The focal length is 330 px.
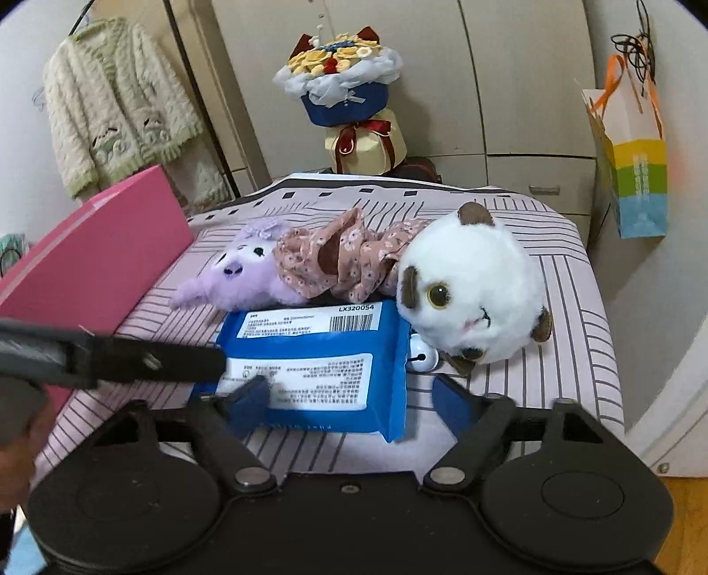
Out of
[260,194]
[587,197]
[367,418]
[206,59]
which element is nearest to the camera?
[367,418]

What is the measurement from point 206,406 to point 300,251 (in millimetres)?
116

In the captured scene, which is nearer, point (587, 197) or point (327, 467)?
point (327, 467)

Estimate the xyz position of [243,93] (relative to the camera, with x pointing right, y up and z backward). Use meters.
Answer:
(-0.343, 0.687, -0.865)

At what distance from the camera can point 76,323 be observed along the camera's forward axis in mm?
232

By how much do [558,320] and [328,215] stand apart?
0.242m

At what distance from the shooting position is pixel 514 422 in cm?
7.9

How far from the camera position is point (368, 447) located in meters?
0.146

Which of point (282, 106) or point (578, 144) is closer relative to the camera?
point (578, 144)

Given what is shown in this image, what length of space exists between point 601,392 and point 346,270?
0.152 metres

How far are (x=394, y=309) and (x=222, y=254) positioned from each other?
14.1 cm

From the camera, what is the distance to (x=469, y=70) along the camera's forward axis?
25.94 inches

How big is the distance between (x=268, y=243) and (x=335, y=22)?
0.841 metres

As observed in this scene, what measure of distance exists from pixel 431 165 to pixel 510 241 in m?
0.774

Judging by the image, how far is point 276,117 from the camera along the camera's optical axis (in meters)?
0.901

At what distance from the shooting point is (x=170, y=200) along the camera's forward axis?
13.43 inches

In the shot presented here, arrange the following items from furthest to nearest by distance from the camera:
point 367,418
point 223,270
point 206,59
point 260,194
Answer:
1. point 206,59
2. point 260,194
3. point 223,270
4. point 367,418

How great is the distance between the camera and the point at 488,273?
12.4 cm

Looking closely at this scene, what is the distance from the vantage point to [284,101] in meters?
0.858

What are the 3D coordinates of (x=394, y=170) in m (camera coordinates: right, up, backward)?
(0.112, 0.338, -0.762)

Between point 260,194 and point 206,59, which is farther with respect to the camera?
point 206,59

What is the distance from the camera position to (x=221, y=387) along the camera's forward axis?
0.178m

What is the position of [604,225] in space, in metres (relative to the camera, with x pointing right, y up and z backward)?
(0.753, 0.241, -0.740)
